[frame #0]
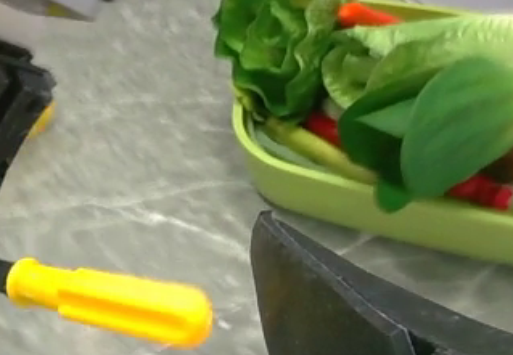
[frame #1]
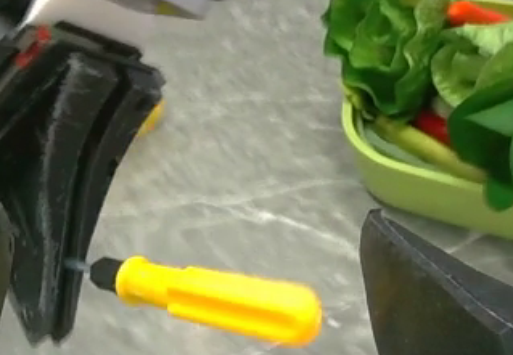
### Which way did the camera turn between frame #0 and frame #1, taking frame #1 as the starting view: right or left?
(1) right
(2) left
(1) right

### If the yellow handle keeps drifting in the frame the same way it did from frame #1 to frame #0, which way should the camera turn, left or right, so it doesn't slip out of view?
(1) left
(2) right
(1) left

